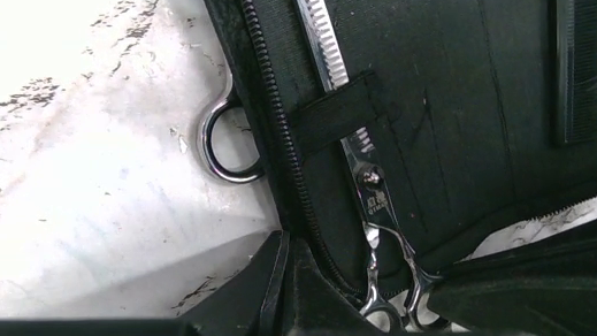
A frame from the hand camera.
Is the robot hand farther right than the black comb @ (586,2)?
1. No
2. Yes
1. No

Would a 1.8 inches forward shift leave the gripper's fingertips beyond the black comb @ (586,2)?
1. Yes
2. No
2. No

